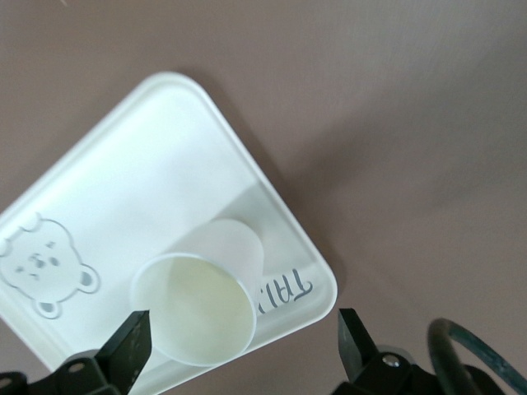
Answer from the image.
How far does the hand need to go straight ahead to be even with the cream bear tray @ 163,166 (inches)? 3.6 in.
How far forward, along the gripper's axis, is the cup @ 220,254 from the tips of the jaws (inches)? 0.9 in.
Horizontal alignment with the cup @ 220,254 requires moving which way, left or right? Left.
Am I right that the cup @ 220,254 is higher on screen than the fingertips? Yes.
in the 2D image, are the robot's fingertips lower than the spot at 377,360 No.
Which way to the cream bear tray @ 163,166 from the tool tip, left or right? Left.
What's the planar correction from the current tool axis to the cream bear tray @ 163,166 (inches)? 2.6 in to the left / 2.9 in up.
